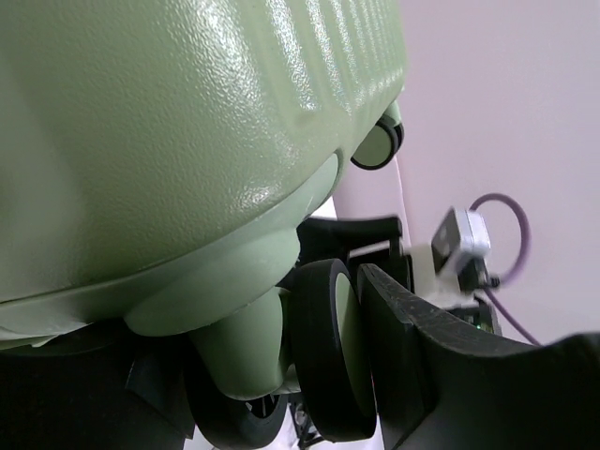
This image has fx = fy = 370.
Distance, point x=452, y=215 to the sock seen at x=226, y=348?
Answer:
This photo doesn't show any sock.
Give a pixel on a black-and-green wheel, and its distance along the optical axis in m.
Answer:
x=332, y=356, 0.093 meters
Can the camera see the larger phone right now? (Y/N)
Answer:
N
